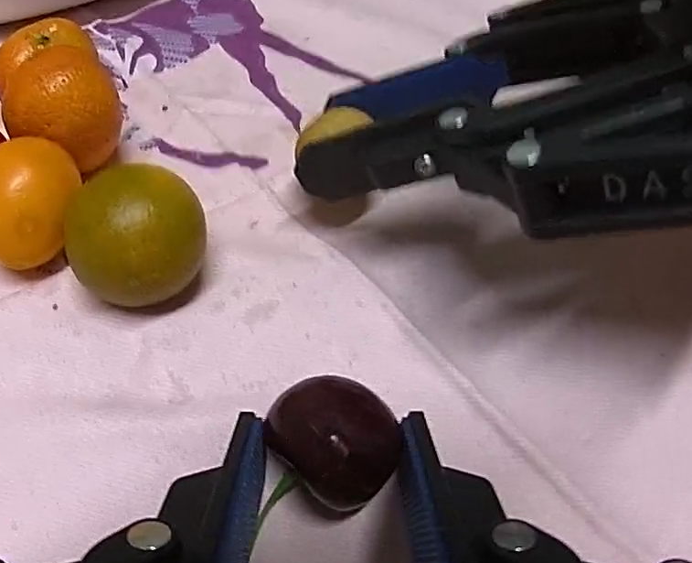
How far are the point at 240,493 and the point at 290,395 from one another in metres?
0.03

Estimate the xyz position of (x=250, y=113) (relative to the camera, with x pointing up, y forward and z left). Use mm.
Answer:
(64, 206, 36)

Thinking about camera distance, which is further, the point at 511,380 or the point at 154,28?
the point at 154,28

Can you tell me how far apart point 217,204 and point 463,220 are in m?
0.08

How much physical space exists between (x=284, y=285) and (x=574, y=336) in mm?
87

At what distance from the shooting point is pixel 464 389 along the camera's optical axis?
144 mm

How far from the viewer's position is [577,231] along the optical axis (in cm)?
9.9

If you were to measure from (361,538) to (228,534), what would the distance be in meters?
0.05

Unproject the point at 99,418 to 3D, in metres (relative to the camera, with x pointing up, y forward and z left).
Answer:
(-0.033, 0.124, 0.059)

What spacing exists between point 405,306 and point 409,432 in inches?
2.11

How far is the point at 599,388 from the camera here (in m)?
0.15

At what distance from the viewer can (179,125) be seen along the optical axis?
0.20 metres

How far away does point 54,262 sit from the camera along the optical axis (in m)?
0.15

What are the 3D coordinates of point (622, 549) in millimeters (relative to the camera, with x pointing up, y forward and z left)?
(-66, 117, -70)

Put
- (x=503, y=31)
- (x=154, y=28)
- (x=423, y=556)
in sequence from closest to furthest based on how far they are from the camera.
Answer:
1. (x=423, y=556)
2. (x=503, y=31)
3. (x=154, y=28)

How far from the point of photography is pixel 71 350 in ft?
0.44

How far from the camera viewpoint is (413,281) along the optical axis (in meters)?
0.16

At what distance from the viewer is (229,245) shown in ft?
0.54

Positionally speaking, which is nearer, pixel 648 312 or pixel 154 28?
pixel 648 312

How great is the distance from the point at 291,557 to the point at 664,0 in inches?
6.78

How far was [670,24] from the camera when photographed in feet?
0.38

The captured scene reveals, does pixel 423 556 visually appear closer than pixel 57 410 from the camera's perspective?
Yes

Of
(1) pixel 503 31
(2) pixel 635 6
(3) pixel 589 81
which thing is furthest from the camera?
(1) pixel 503 31
